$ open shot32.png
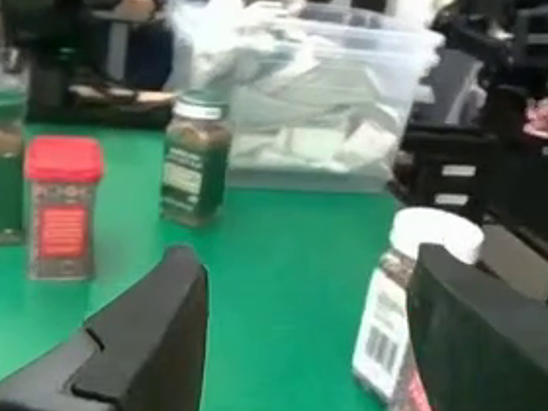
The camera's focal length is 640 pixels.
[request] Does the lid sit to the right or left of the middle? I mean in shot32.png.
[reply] left
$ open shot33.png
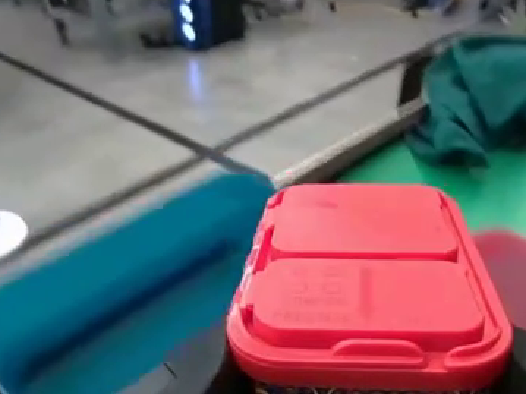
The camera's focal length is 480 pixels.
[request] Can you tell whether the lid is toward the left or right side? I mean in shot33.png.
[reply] right
